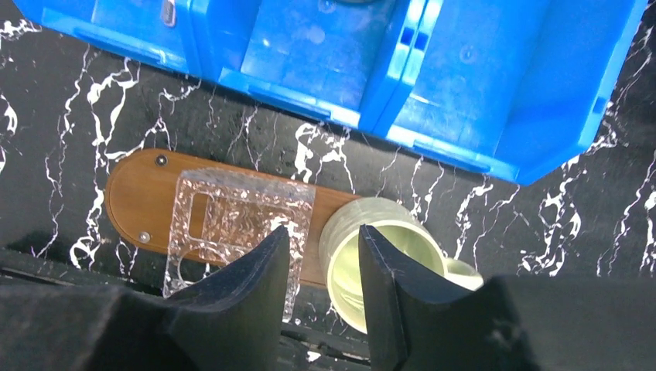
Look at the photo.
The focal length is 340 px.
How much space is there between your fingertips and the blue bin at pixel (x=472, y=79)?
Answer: 11.2 in
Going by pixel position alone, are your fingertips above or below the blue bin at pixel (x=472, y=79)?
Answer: below
